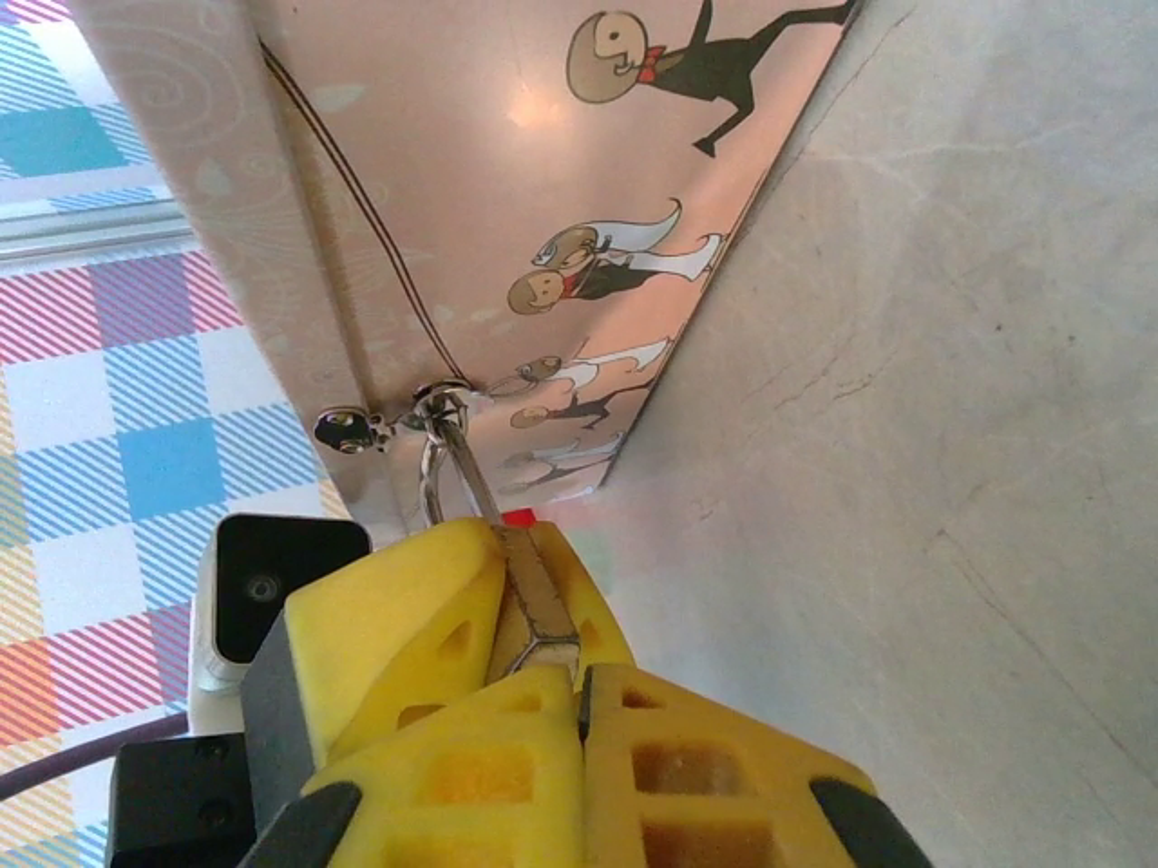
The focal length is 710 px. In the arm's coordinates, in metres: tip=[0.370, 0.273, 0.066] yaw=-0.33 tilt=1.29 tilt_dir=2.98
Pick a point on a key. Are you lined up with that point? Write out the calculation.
Key: pixel (540, 648)
Where the gripper would land if lowered straight down: (921, 612)
Offset right in the picture ≈ -0.010 m
Offset up in the picture ≈ 0.000 m
Picture right, in the arm's axes = (cos(yaw), sin(yaw)) = (cos(-0.33), sin(-0.33)) = (0.946, -0.324)
Picture up, in the arm's axes = (-sin(yaw), cos(yaw)) = (0.324, 0.946)
Move = offset right × picture right + offset up × picture up = -0.010 × (0.946, -0.324) + 0.000 × (0.324, 0.946) = (-0.009, 0.003) m
Goal = tip + move = (0.370, 0.273) + (-0.009, 0.003) = (0.361, 0.276) m
Length of the move = √((-0.009)² + 0.003²) = 0.009 m
Lined up (within 0.02 m)? 0.009 < 0.02, so yes
